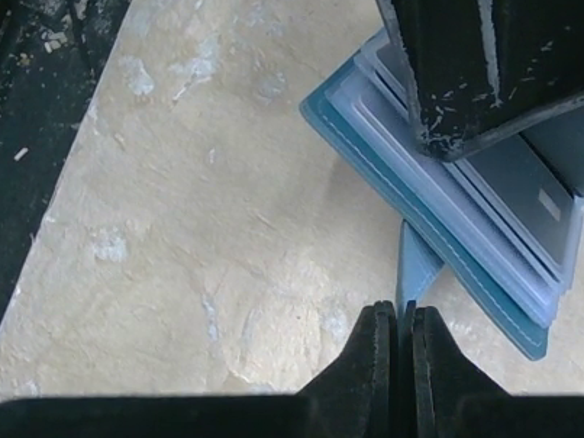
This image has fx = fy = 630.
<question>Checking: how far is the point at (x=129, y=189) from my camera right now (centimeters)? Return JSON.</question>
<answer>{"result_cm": 22.6}</answer>
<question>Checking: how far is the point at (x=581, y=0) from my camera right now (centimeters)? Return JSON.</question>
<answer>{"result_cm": 10.7}</answer>
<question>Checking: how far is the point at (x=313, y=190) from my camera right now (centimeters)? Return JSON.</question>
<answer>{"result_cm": 22.9}</answer>
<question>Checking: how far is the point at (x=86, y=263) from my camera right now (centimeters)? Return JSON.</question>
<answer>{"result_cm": 22.7}</answer>
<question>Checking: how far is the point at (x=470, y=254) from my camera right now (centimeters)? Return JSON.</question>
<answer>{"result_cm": 17.8}</answer>
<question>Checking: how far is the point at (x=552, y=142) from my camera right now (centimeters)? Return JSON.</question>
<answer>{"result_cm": 19.6}</answer>
